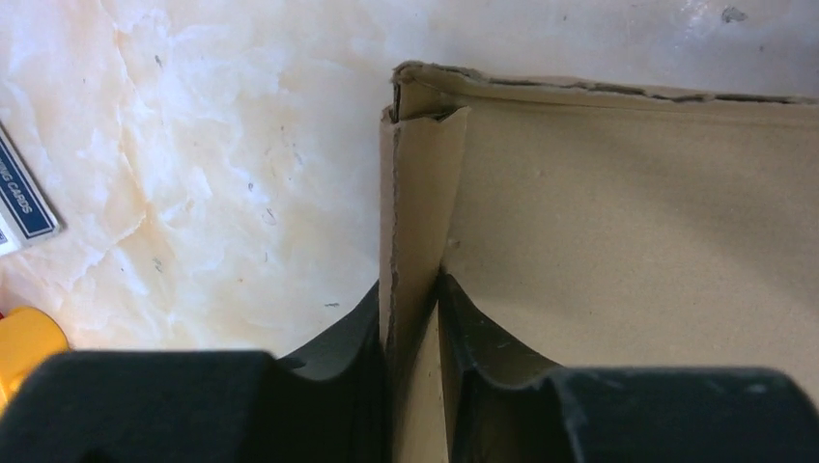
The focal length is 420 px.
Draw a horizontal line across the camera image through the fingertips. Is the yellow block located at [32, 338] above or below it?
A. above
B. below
B. below
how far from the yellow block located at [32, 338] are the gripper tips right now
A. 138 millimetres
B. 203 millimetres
B. 203 millimetres
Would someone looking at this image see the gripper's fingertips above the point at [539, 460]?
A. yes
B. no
A. yes
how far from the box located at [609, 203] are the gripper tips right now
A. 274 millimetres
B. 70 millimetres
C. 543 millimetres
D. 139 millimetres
B. 70 millimetres
